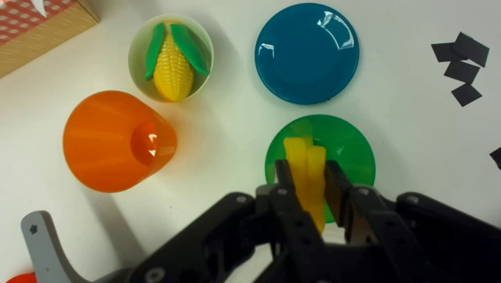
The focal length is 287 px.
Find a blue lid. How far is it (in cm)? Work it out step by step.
Position in the image: (307, 55)
Edges: (270, 90), (343, 17)
Apparent size = √((343 − 270)² + (90 − 17)²) = 103 px
Real size ≈ 9.7 cm
Distance = focal length × real size ÷ apparent size = 287 × 9.7 ÷ 103 = 27.0 cm
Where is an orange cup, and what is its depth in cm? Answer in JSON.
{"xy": [105, 134], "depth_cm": 25.8}
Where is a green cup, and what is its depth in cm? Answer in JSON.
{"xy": [352, 145], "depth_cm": 20.3}
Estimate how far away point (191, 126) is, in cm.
29.0
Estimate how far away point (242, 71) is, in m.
0.285
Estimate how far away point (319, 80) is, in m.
0.273
